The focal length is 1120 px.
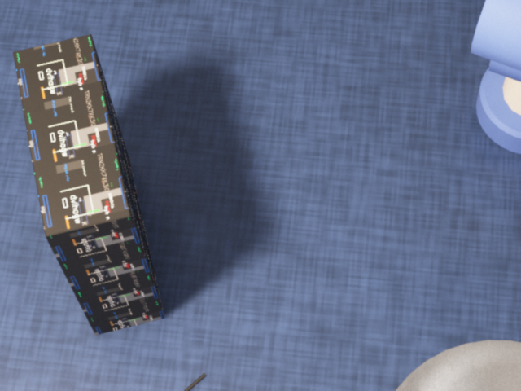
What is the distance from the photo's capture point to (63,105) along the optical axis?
0.860m

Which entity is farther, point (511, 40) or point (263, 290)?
point (263, 290)

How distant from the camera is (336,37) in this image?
113.1cm

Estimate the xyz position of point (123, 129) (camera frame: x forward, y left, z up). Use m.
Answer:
(1.094, 0.134, 0.065)

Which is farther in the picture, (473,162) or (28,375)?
(473,162)

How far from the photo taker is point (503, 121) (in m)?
1.039

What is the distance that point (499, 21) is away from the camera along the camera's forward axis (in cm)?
77.4

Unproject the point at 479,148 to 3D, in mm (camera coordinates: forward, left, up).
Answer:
(1067, -208, 44)

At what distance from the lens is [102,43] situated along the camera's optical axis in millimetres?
1140

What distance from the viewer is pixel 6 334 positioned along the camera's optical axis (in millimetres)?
1003

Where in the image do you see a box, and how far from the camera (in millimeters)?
[86,184], 828 millimeters

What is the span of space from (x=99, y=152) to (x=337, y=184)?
291 mm

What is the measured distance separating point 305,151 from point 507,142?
19.0 centimetres

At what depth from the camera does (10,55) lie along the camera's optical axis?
44.80 inches

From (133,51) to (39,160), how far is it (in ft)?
1.051

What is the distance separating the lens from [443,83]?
1102 mm

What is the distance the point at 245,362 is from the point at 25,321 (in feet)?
0.663

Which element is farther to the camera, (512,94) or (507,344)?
(512,94)
